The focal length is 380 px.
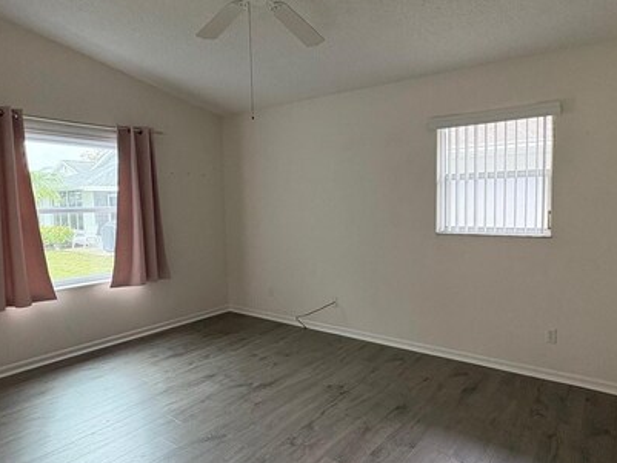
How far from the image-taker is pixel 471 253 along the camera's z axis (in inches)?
121

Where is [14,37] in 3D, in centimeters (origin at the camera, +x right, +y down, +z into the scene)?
(-238, -160, 356)

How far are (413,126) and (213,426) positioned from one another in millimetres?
2800

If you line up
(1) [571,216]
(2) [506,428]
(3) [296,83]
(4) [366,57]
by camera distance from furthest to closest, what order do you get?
1. (3) [296,83]
2. (4) [366,57]
3. (1) [571,216]
4. (2) [506,428]

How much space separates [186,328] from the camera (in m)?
4.58

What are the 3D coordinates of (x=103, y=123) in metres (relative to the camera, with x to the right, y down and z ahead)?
(-1.95, -1.05, 4.09)

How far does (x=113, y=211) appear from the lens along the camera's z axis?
4.29 metres

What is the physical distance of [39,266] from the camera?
12.0 ft

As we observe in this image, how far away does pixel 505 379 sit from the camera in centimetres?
278

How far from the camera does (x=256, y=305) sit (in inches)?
196

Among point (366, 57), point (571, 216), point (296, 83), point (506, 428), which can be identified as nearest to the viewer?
point (506, 428)

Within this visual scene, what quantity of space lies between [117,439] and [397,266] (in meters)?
2.44

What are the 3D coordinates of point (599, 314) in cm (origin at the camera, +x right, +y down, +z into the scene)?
(210, 60, 248)

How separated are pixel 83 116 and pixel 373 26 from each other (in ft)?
9.43

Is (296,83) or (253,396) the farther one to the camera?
(296,83)

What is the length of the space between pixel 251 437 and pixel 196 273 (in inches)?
113

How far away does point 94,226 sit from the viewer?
4245 mm

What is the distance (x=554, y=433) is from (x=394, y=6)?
2.80 metres

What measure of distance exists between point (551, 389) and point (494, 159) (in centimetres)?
180

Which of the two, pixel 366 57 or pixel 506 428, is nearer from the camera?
pixel 506 428

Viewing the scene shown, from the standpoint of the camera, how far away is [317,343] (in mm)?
3820

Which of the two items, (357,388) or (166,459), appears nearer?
(166,459)

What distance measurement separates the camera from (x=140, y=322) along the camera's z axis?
4.40 metres
